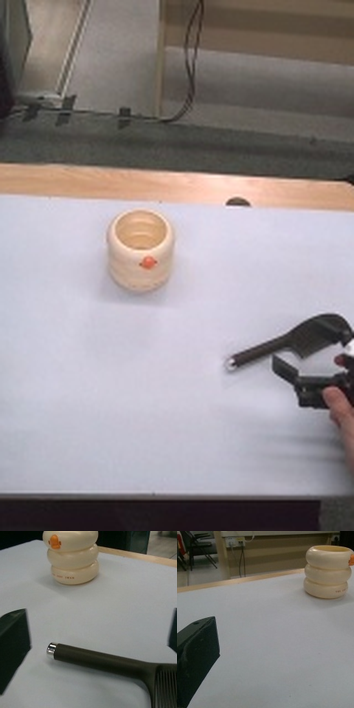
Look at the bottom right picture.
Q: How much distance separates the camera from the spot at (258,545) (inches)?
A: Approx. 59.4 inches.
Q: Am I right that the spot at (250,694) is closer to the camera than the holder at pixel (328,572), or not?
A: Yes.
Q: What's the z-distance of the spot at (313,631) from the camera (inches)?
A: Approx. 10.0 inches.
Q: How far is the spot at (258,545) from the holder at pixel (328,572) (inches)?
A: Approx. 53.0 inches.
